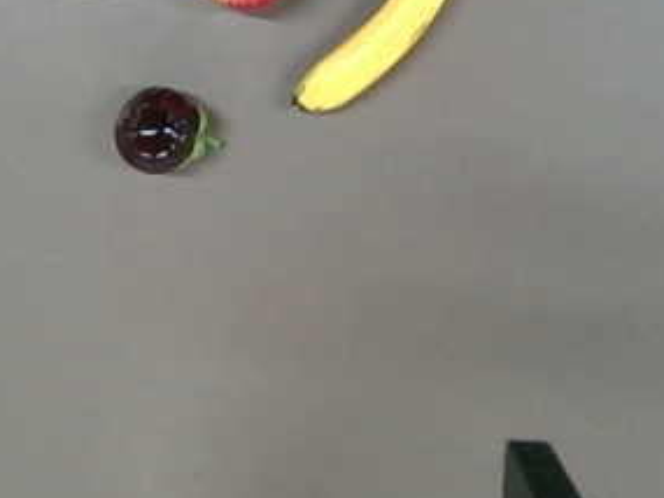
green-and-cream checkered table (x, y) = No green-and-cream checkered table in this image
banana position in the image = 399,1
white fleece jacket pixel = White fleece jacket not visible
the surface at 595,231 distance to camera = 68.5 cm
